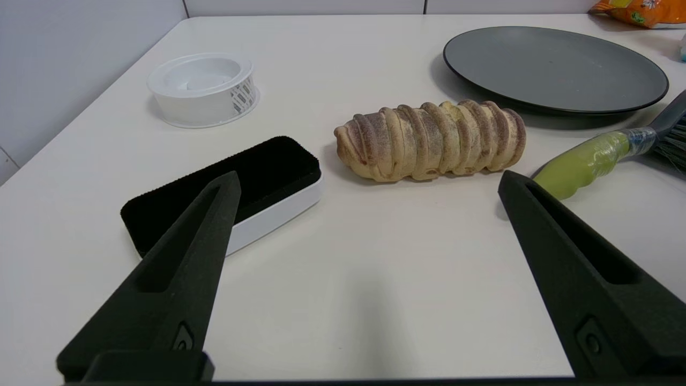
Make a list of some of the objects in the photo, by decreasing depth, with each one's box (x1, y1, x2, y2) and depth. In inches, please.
- gray plate: [443, 26, 669, 114], 15.8 in
- white plastic container: [147, 53, 259, 128], 12.5 in
- brown bread roll: [334, 100, 526, 182], 9.8 in
- green handled brush: [533, 91, 686, 199], 9.7 in

